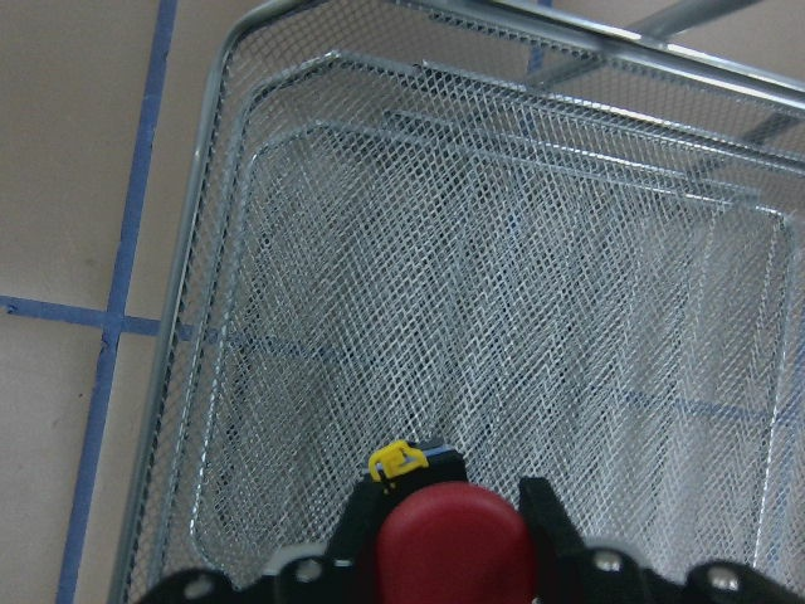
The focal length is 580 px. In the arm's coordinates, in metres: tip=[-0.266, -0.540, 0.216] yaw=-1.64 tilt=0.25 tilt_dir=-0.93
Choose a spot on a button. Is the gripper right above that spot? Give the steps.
Button: pixel (454, 549)
Spot straight below the gripper: (448, 513)
Gap right in the image ≈ -0.006 m
Gap up in the image ≈ 0.002 m
Image right, in the arm's axes = (cos(yaw), sin(yaw)) = (cos(-1.64), sin(-1.64)) = (-0.069, -0.998)
Image up, in the arm's axes = (-sin(yaw), cos(yaw)) = (0.998, -0.069)
Move = gap right × image right + gap up × image up = -0.006 × (-0.069, -0.998) + 0.002 × (0.998, -0.069) = (0.002, 0.006) m
Goal = tip + move = (-0.266, -0.540) + (0.002, 0.006) = (-0.264, -0.534) m
Length of the move = √(0.002² + 0.006²) = 0.006 m
Lined up (within 0.02 m)? 0.006 < 0.02, so yes
